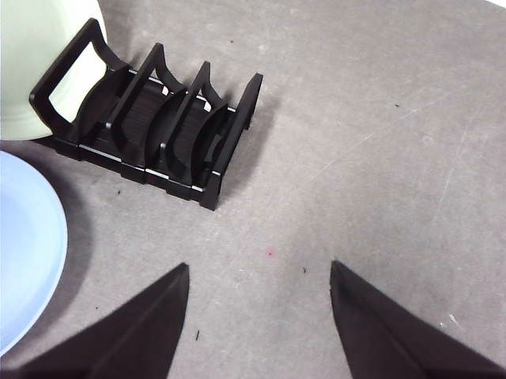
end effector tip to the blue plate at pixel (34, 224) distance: 26.9 cm
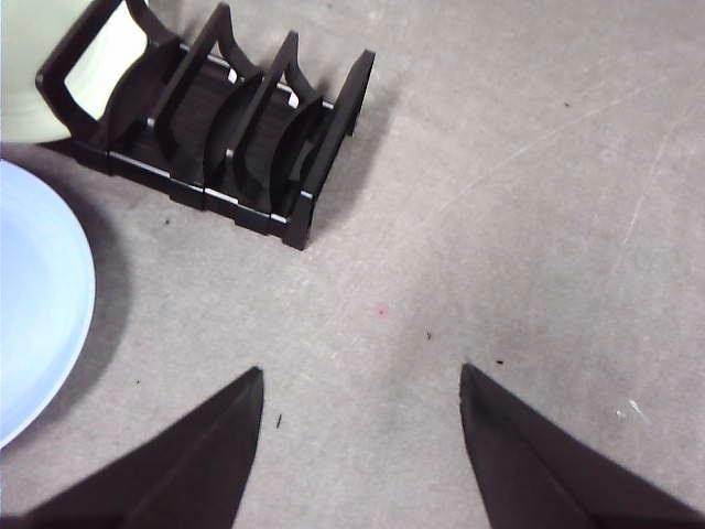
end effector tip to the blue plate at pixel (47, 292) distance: 26.0 cm
